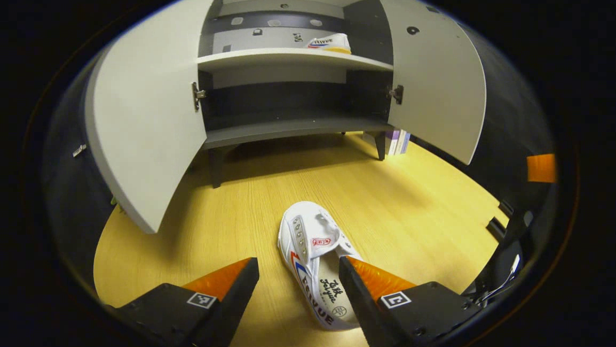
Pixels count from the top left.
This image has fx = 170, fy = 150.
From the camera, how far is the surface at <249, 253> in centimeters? That's 21.7 cm.
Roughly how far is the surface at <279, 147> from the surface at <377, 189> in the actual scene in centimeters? roughly 33.7 cm
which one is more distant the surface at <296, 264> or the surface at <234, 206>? The farther one is the surface at <234, 206>.
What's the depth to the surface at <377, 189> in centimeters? The depth is 35.8 cm.
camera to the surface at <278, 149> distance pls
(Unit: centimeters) Roughly 52.2 cm.
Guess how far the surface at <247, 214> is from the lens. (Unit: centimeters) Depth: 28.8 cm.
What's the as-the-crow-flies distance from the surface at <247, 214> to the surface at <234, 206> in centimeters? Just about 4.0 cm.
